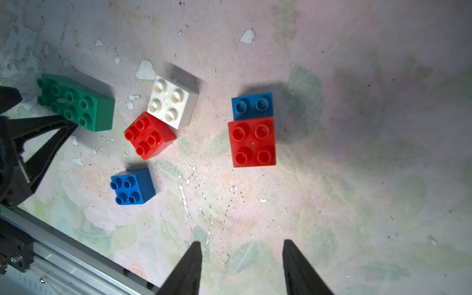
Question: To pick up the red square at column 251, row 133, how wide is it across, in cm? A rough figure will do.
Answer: The red square at column 251, row 133 measures 3 cm across.

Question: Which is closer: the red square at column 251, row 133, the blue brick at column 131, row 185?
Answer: Comparing how far the red square at column 251, row 133 and the blue brick at column 131, row 185 are from the camera, the nearer is the red square.

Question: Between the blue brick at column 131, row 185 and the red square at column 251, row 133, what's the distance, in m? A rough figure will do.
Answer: A straight line from the blue brick at column 131, row 185 to the red square at column 251, row 133 would be 0.14 m long.

